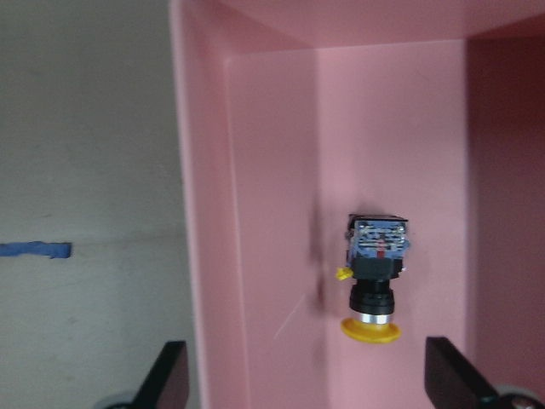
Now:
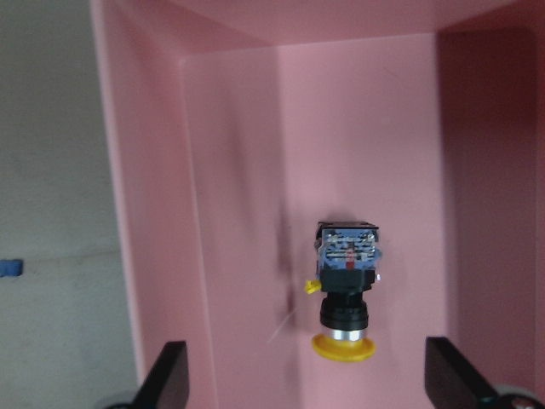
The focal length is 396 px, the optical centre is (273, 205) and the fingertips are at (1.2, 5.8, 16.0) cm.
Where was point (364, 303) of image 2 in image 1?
[390, 290]
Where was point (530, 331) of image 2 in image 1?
out of view
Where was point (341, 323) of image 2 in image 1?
[370, 307]
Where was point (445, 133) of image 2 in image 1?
[471, 134]
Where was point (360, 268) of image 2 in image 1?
[390, 257]
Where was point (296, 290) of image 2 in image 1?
[326, 276]
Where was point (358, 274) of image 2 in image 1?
[388, 263]
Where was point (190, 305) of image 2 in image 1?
[230, 288]
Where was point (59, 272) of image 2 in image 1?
[105, 255]
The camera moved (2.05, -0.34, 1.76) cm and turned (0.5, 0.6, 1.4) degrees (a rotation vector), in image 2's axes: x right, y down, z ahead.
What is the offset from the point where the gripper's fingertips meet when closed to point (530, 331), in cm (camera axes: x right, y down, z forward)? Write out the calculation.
Same point in image 1: out of view, so can't triangulate
Estimated depth ≈ 26.3 cm
Right of the camera = (x - centre x) * depth / focal length = (530 - 273) * 26.3 / 396 = 17.1 cm
Down from the camera = (y - centre y) * depth / focal length = (331 - 205) * 26.3 / 396 = 8.4 cm
Offset = (right, down, depth) - fingertips = (17.1, 8.4, 26.3) - (1.2, 5.8, 16.0) = (15.9, 2.6, 10.3) cm
Between the fingers? no
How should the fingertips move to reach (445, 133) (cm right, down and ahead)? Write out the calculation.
Same point in image 1: (471, 134)
Lens distortion: small
With the camera's turn undone = (471, 134) rotated by (-0.5, -0.6, -1.4) degrees = (464, 133)
Parallax in x = 464 - 445 = 19 px
Pixels from centre = 464 - 273 = 191 px
Depth = (focal length * move right - pixels from centre * move ahead) / parallax = (396 * 2.05 - 191 * 1.76) / 19 = (811.8 - 336.16) / 19 = 475.64 / 19 = 25.0 cm
Right of the camera = (x - centre x) * depth / focal length = (445 - 273) * 25.0 / 396 = 10.9 cm
Down from the camera = (y - centre y) * depth / focal length = (133 - 205) * 25.0 / 396 = -4.5 cm
Offset = (right, down, depth) - fingertips = (10.9, -4.5, 25.0) - (1.2, 5.8, 16.0) = (9.7, -10.3, 9.0) cm
Between the fingers? no
